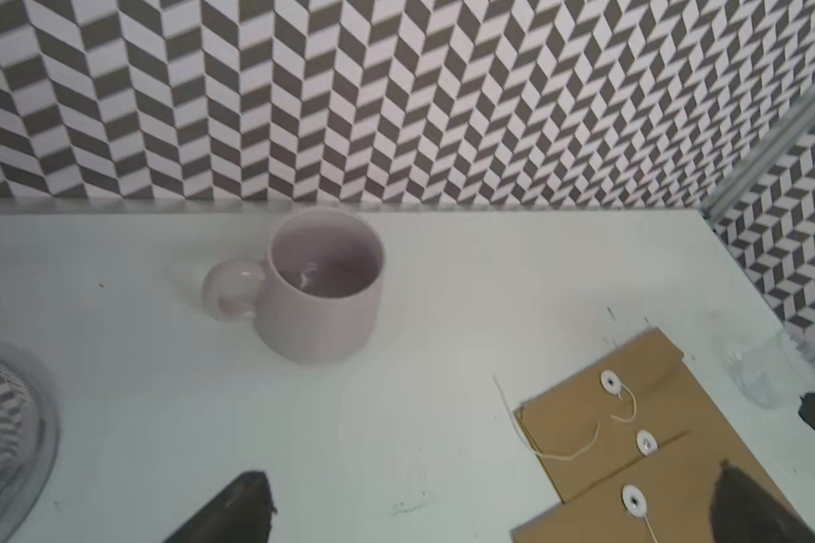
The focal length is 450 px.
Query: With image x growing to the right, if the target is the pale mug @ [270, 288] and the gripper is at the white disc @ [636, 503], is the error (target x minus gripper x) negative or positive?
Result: negative
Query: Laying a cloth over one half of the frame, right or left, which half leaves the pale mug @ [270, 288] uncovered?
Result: right
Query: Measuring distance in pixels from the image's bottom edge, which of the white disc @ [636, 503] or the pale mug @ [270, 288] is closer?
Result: the white disc
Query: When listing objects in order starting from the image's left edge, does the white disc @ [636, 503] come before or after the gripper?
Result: after
